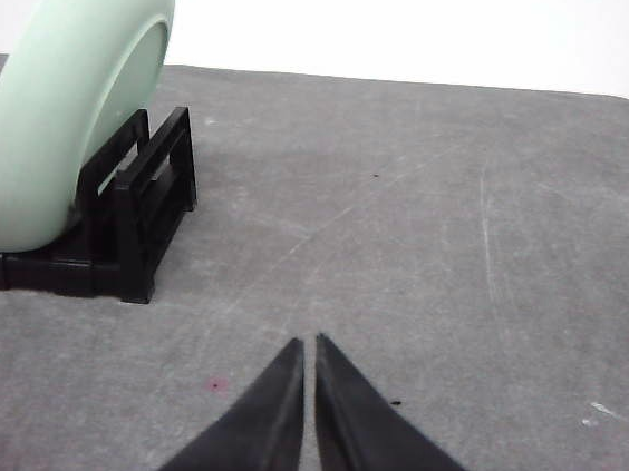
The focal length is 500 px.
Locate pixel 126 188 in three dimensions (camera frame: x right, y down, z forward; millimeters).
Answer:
(-95, -24, 254)

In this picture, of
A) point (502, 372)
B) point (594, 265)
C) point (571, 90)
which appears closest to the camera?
point (502, 372)

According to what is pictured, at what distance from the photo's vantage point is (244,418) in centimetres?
8.5

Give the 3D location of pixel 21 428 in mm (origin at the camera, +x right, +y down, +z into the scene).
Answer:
(-129, 85, 223)

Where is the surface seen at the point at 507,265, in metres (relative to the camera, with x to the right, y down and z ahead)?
(0.132, 0.021, 0.347)

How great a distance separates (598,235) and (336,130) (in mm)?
264

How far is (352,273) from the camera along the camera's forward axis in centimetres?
33.0

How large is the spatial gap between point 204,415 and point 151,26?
196mm

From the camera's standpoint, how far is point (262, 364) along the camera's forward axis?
0.26m

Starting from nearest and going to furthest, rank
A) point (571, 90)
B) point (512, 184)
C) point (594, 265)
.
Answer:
point (594, 265) < point (512, 184) < point (571, 90)

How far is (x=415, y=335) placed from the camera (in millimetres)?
286

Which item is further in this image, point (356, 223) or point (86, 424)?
point (356, 223)

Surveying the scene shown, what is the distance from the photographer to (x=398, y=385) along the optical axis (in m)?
0.26

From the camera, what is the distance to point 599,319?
0.31 metres

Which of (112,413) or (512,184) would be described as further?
(512,184)

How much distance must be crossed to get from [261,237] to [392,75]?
41.4 centimetres

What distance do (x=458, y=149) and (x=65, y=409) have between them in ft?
1.35

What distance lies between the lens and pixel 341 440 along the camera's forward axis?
8.1cm

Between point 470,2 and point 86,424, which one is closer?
point 86,424

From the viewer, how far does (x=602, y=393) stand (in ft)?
0.86

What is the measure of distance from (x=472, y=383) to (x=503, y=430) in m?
0.03

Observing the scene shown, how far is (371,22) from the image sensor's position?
2.115ft

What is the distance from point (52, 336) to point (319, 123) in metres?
0.36
